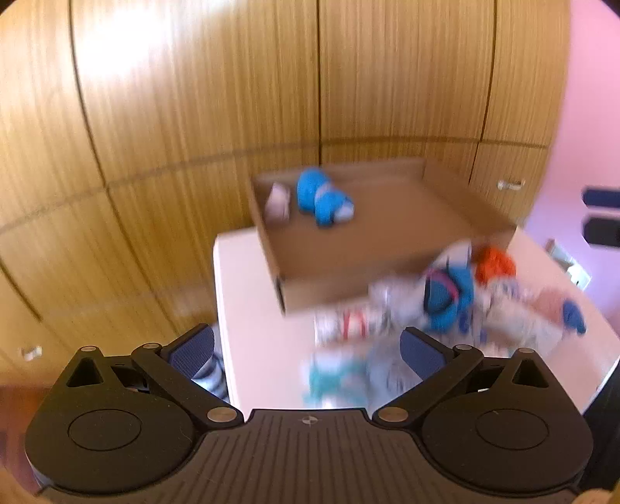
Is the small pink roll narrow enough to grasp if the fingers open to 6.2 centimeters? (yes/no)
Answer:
Yes
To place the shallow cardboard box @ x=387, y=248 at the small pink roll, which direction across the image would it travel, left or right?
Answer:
Left
